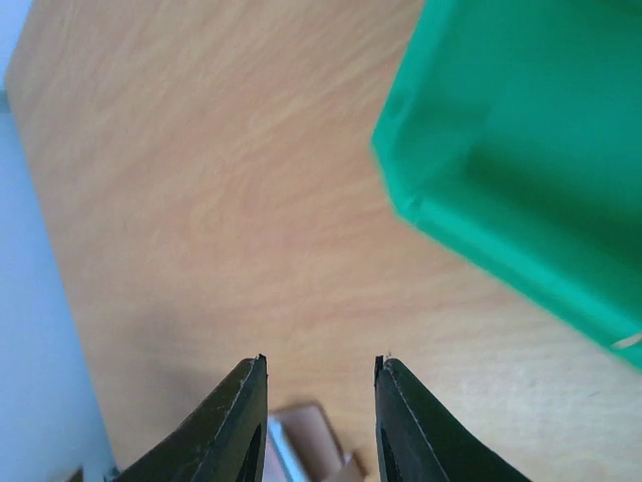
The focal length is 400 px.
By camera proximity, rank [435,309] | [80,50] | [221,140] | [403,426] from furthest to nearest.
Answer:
[80,50] → [221,140] → [435,309] → [403,426]

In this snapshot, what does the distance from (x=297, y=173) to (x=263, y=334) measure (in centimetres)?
14.6

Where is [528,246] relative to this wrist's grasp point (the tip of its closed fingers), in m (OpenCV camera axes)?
(0.081, -0.031, 0.056)

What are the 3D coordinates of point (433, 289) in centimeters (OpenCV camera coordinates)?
(6.6, 2.9, 22.5)

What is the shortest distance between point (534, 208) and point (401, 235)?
0.239ft

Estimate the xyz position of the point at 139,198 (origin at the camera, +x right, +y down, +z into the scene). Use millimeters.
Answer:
(-197, -44, 434)

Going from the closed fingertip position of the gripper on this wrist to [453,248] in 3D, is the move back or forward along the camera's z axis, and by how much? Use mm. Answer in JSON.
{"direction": "forward", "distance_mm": 83}

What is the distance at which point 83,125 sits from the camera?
49.3 cm

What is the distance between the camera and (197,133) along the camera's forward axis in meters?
0.341

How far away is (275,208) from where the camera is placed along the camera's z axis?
0.974 ft

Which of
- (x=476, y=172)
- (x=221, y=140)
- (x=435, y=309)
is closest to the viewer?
(x=476, y=172)

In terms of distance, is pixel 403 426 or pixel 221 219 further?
pixel 221 219

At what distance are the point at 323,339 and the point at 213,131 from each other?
191 mm

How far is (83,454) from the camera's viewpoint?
713 millimetres

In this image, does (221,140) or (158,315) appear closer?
(221,140)

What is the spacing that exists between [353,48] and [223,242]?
0.643 feet

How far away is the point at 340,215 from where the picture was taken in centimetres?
25.8

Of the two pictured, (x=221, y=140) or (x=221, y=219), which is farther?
(x=221, y=219)

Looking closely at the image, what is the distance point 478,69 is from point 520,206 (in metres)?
0.069

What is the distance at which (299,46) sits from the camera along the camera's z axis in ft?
0.830

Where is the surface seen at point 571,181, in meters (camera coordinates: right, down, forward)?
(0.111, -0.025, 0.171)

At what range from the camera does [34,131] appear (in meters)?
0.618

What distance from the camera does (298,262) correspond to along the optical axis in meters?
0.292

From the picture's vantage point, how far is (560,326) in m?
0.186

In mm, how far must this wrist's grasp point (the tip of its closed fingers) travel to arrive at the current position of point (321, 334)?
200

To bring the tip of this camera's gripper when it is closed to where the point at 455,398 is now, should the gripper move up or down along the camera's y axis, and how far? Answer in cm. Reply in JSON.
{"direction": "down", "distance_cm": 6.0}

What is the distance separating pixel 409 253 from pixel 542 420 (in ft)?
0.357
